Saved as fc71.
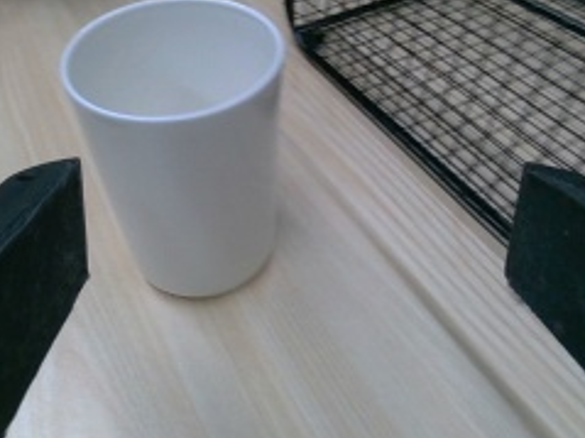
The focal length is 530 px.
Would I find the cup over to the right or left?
left
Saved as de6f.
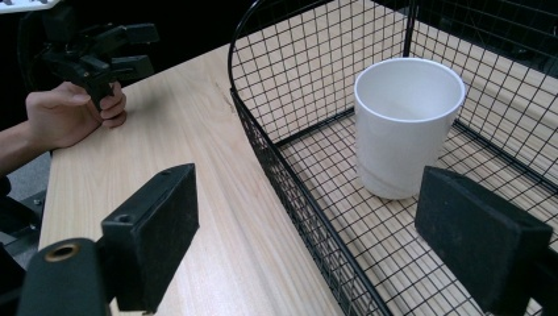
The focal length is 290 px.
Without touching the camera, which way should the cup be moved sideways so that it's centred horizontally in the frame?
left
